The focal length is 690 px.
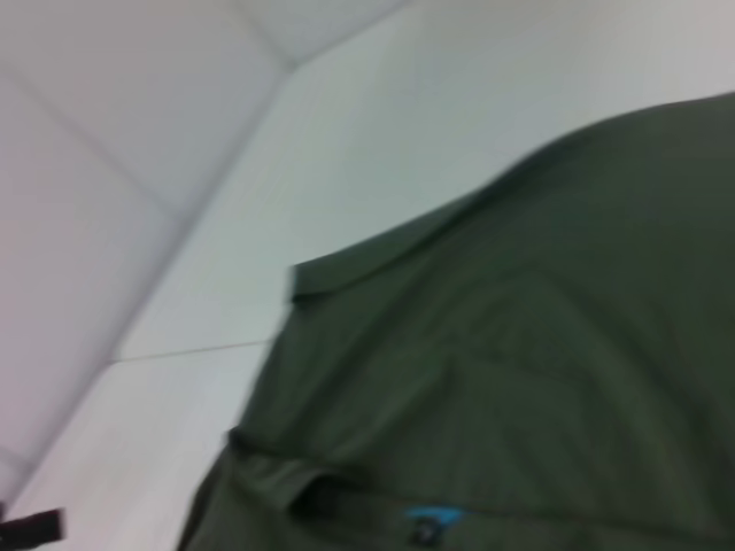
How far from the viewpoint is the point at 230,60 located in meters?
1.07

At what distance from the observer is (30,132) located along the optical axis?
2.809 ft

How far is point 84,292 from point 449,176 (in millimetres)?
520

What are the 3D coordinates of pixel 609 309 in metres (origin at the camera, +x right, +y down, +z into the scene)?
(0.136, 0.018, 0.407)

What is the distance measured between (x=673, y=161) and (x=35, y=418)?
751mm

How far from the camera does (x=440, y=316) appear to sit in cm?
50.1

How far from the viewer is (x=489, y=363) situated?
0.44 meters

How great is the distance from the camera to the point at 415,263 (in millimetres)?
567

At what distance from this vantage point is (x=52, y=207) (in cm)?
86.9

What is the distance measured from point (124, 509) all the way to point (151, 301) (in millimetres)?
357

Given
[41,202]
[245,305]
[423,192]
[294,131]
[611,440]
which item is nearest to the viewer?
[611,440]

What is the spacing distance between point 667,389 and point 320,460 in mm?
238

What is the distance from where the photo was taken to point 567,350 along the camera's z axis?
40.7 centimetres

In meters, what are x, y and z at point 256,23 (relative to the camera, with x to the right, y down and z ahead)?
(-0.187, -0.402, 1.106)

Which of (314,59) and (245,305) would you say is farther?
(314,59)

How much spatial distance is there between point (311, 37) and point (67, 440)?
2.240 ft

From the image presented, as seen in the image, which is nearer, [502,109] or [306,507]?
[306,507]

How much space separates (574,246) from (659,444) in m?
0.16

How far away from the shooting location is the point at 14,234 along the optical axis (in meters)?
0.84

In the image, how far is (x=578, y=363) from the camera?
396 mm

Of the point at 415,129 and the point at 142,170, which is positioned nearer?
the point at 415,129

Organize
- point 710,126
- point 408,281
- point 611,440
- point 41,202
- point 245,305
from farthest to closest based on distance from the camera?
point 41,202
point 245,305
point 408,281
point 710,126
point 611,440

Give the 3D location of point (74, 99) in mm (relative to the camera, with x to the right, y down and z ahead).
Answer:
(-384, -228, 896)
